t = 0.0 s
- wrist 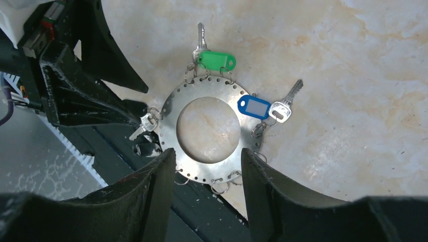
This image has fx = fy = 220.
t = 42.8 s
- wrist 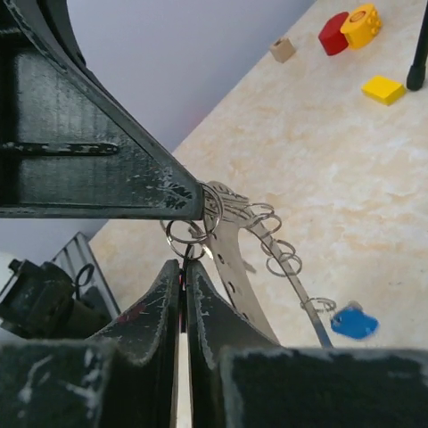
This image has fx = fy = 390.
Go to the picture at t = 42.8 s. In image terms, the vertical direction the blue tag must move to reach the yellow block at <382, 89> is up.
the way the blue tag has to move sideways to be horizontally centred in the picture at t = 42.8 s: left.
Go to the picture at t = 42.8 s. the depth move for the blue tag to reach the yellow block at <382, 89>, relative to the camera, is farther
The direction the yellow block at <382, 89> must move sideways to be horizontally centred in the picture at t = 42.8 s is left.
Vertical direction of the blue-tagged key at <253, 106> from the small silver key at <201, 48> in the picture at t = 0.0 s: down
